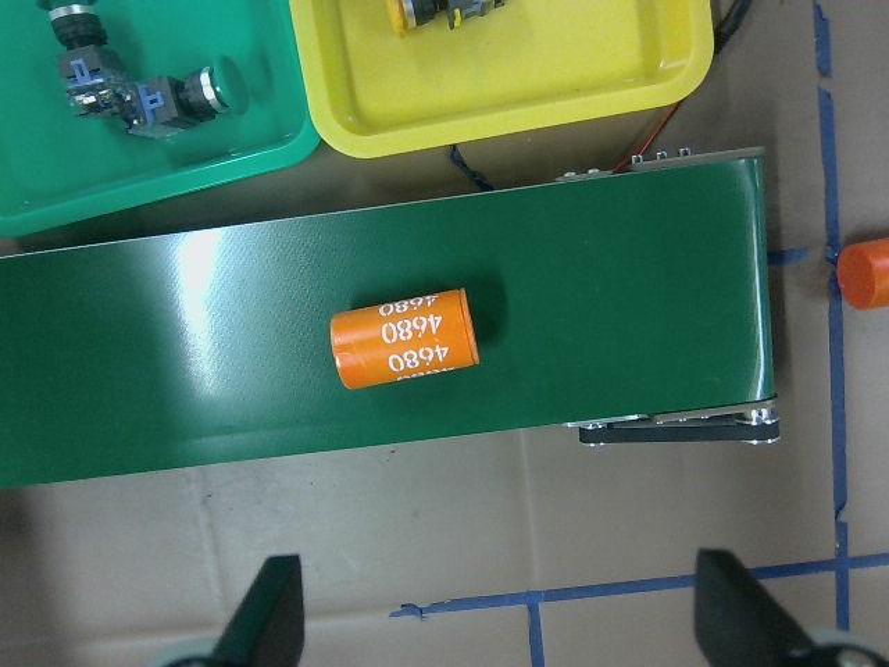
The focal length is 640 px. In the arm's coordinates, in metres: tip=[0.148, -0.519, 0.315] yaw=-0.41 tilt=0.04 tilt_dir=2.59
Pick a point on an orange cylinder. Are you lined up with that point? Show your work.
Orange cylinder: pixel (418, 336)
Where the gripper would land: (483, 392)
Gap right in the picture ≈ -0.036 m
Gap up in the picture ≈ 0.039 m
Picture right, in the arm's axes = (cos(yaw), sin(yaw)) = (cos(-0.41), sin(-0.41)) = (0.917, -0.399)
Picture up, in the arm's axes = (-sin(yaw), cos(yaw)) = (0.399, 0.917)
Move = gap right × picture right + gap up × picture up = -0.036 × (0.917, -0.399) + 0.039 × (0.399, 0.917) = (-0.017, 0.050) m
New position = tip + move = (0.148, -0.519) + (-0.017, 0.050) = (0.131, -0.469) m
Length of the move = √((-0.017)² + 0.050²) = 0.053 m
Lined up (within 0.02 m)? 0.053 ≥ 0.02, so no
